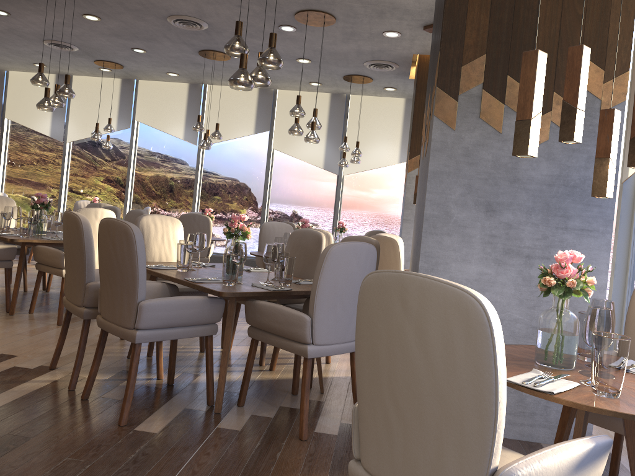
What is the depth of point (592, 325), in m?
1.689
